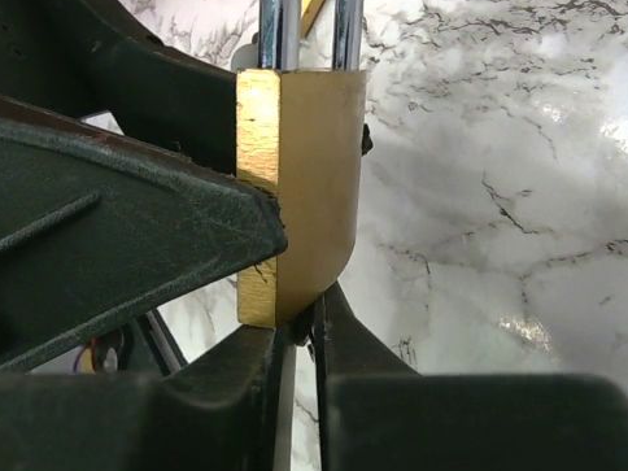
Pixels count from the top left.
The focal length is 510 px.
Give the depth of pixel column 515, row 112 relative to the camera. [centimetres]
17.3 cm

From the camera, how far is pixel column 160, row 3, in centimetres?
48.9 cm

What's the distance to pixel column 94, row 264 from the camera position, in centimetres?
10.0 cm

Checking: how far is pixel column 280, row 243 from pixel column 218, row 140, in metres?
0.085 m

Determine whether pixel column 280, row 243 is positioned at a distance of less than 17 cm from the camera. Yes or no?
yes

